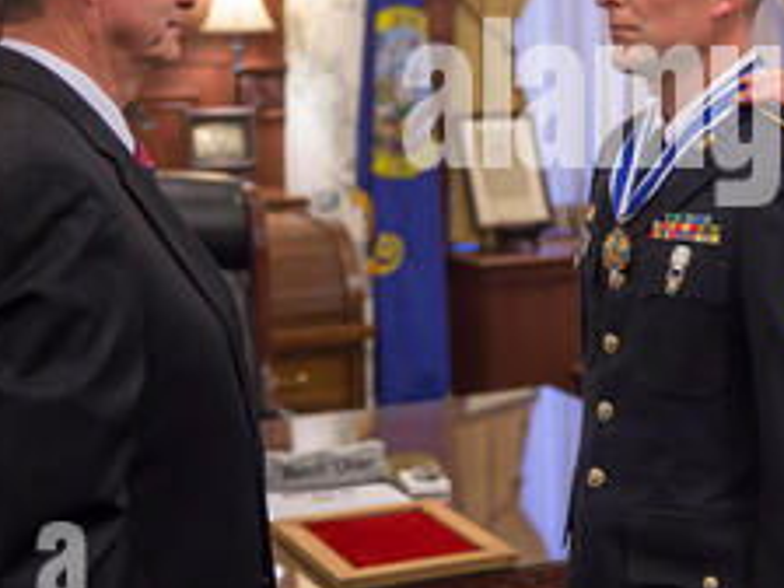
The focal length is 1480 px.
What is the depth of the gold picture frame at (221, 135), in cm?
530.9
